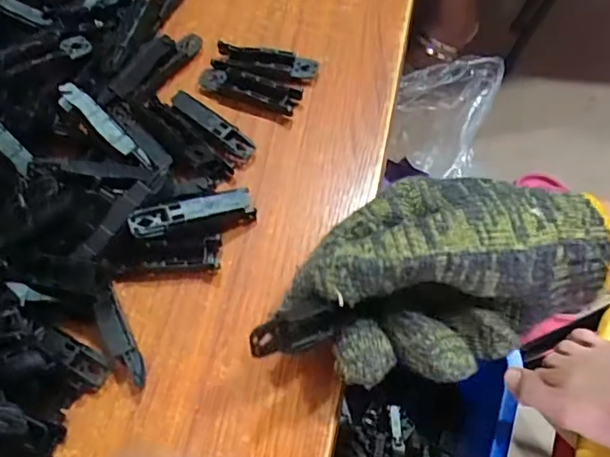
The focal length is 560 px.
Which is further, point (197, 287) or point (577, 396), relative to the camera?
point (577, 396)

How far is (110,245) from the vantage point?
28.3 cm

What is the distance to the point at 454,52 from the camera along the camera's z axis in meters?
1.057

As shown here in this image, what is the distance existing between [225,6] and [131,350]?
0.242 m

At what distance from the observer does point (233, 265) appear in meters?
0.295

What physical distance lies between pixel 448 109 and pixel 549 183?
26.2 cm

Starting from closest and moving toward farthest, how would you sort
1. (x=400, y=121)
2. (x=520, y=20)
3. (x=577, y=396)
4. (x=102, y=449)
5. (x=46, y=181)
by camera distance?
(x=102, y=449)
(x=46, y=181)
(x=577, y=396)
(x=400, y=121)
(x=520, y=20)

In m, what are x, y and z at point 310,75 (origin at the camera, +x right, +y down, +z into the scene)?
(0.003, -0.095, 0.349)

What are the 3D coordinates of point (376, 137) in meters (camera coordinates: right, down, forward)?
(0.042, -0.054, 0.331)

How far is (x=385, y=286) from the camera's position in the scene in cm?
23.6

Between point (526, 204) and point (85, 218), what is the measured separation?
20.8 centimetres

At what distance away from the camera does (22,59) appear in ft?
1.059

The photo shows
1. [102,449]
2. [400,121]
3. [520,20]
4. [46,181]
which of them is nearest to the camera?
[102,449]

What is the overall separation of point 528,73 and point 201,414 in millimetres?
1148

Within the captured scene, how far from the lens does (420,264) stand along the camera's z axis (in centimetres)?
22.9

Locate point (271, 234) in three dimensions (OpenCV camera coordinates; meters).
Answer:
(-0.018, 0.003, 0.303)

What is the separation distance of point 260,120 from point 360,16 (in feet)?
0.345

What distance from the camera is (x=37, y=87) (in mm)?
321

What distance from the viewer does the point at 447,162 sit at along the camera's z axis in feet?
2.824

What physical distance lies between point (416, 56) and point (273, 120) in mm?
788

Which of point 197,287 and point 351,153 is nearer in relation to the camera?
point 197,287

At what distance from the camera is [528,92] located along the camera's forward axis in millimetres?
1103

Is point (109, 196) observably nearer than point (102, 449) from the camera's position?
No
